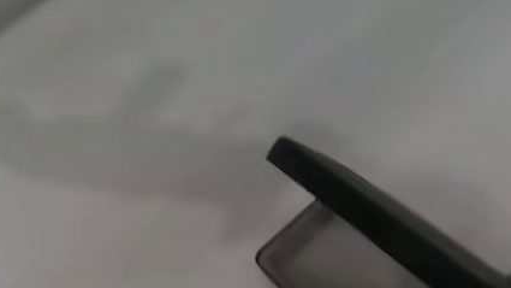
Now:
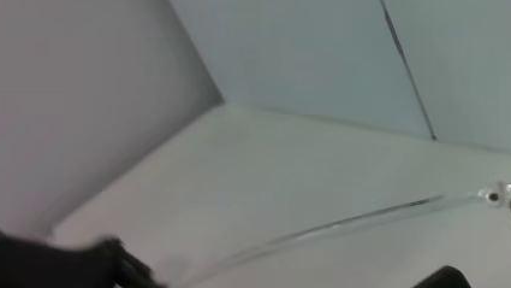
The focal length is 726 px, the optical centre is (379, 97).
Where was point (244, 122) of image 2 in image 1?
out of view
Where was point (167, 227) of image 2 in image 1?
[144, 37]
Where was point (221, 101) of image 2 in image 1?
out of view
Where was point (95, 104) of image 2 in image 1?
out of view
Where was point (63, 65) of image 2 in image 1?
out of view
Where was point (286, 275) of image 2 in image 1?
[276, 112]
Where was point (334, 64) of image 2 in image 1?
out of view
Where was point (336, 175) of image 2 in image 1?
out of view
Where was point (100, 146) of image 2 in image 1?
out of view
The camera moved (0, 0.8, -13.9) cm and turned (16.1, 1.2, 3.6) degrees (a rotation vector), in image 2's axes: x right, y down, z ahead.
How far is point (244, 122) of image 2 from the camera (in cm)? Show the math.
In image 1: out of view, so can't triangulate
Estimated depth ≈ 99.2 cm
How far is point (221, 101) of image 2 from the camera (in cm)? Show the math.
In image 1: out of view, so can't triangulate
Estimated depth ≈ 110.1 cm
